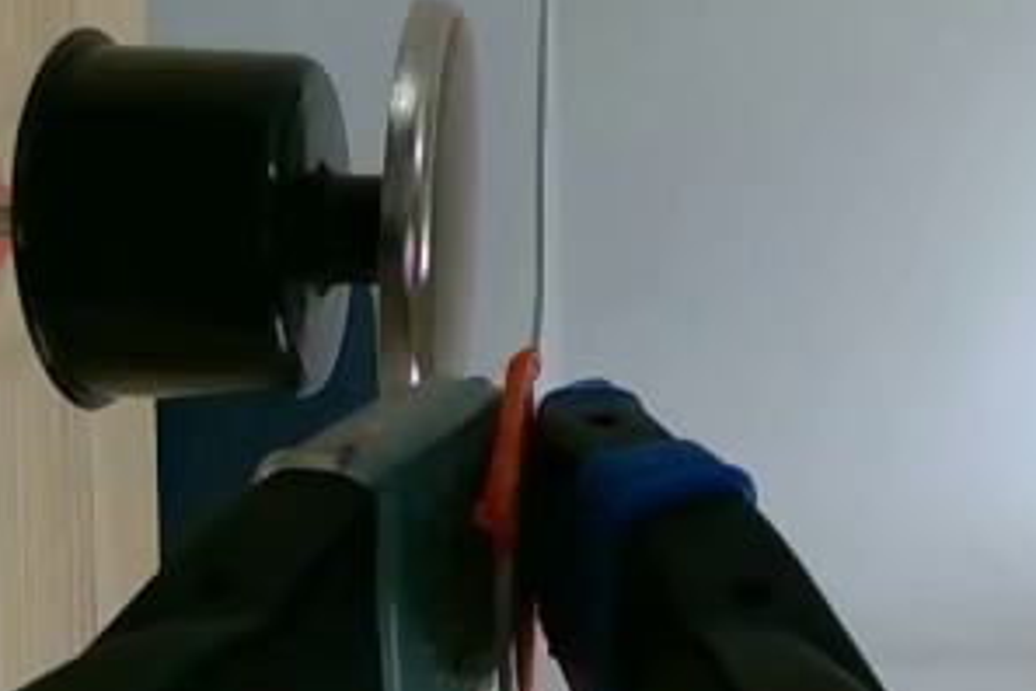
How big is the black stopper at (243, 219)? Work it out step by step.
Actual size: about 3.6 cm
Endpoints: (12, 219), (378, 219)
Size in pixels = 378 - 12 = 366 px
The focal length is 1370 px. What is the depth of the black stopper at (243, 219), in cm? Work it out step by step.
Distance from the camera = focal length * actual size / size in pixels = 1370 * 3.6 / 366 = 13.5 cm
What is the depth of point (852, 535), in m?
2.330
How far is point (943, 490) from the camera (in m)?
2.171
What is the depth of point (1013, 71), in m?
1.362
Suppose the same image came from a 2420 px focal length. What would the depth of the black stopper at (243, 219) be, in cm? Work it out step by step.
Distance from the camera = focal length * actual size / size in pixels = 2420 * 3.6 / 366 = 23.8 cm
